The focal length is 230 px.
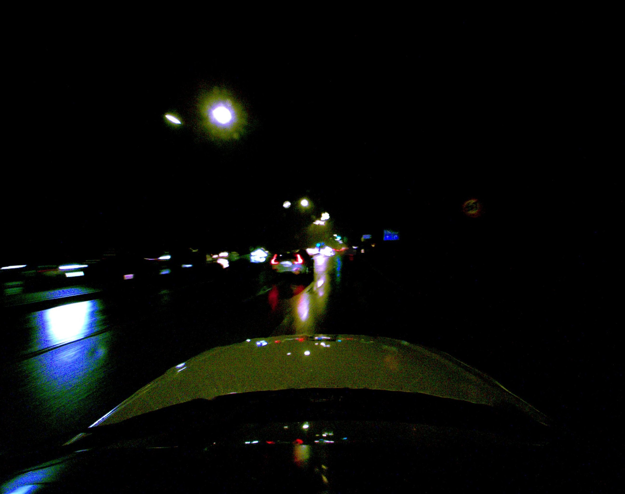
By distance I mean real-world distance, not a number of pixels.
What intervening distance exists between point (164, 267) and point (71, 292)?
12.4 m

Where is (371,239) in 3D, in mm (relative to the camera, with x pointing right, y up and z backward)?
(15897, 1817, -67860)

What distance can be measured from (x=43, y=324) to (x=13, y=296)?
3.57 metres

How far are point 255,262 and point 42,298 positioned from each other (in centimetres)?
1639

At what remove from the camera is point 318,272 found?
14.6m

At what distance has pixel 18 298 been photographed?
21.0 feet

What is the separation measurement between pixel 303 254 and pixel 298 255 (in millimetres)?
319

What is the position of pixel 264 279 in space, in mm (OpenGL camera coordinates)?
(-2576, -1614, -11410)

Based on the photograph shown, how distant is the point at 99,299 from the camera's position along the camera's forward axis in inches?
273

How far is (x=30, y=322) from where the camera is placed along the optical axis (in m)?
4.79

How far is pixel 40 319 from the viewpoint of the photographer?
492 centimetres

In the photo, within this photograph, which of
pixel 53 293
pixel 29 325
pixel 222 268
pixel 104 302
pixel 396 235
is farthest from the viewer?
pixel 396 235

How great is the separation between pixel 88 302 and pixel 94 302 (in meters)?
0.13

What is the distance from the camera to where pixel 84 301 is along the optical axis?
6686 millimetres

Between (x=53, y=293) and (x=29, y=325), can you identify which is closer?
(x=29, y=325)

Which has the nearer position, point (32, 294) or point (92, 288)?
point (32, 294)

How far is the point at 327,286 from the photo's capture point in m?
9.41

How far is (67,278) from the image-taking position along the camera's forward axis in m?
9.78

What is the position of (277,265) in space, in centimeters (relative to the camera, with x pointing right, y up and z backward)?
(-190, -96, -1121)

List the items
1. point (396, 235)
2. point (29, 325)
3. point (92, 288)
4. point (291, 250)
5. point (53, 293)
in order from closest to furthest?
point (29, 325) < point (53, 293) < point (92, 288) < point (291, 250) < point (396, 235)

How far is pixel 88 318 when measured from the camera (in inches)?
203

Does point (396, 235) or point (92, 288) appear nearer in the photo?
point (92, 288)

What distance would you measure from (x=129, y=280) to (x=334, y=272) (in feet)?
34.0
